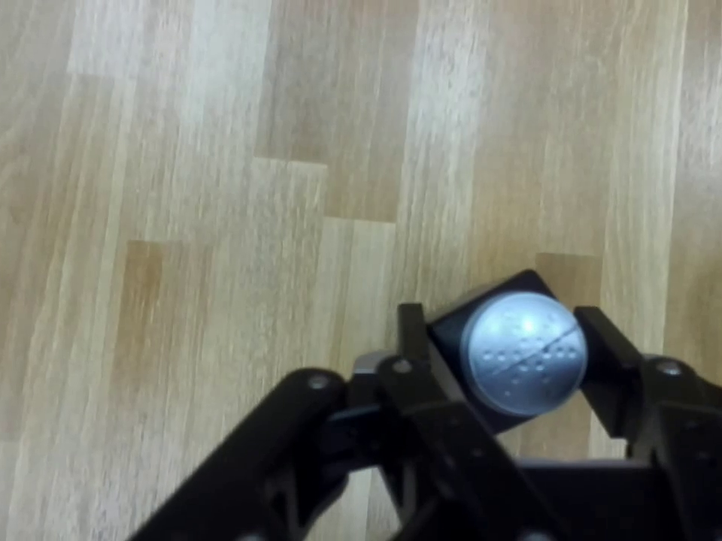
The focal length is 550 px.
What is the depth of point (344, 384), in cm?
11.8
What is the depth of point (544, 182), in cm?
21.3
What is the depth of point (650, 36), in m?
0.221
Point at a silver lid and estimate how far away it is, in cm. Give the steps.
Location: (525, 346)
Edge pixels: (461, 354), (587, 354)
Apparent size = 587 - 461 = 126 px
True size ≈ 3.2 cm
Distance = focal length × true size / apparent size = 550 × 3.2 / 126 = 14.0 cm
